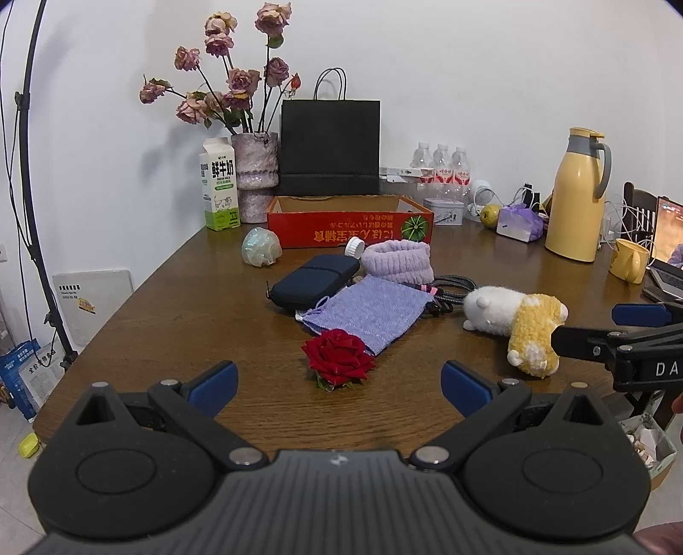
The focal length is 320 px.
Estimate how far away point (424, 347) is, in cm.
31.5
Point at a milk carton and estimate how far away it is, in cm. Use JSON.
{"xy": [217, 160], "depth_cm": 69.0}
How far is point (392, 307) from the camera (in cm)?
36.4
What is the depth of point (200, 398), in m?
0.102
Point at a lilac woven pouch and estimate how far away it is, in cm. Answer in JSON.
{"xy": [378, 311], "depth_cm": 35.8}
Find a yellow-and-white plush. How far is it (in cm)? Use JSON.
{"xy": [539, 315], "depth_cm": 26.5}
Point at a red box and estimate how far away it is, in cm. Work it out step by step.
Pixel: (375, 218)
Endpoints: (267, 222), (433, 220)
Size in pixels = sqrt((433 - 267)^2 + (222 - 220)^2) = 166 px
True size ≈ 32.2 cm
Depth = focal length * true size / size in pixels = 320 * 32.2 / 166 = 62.1 cm
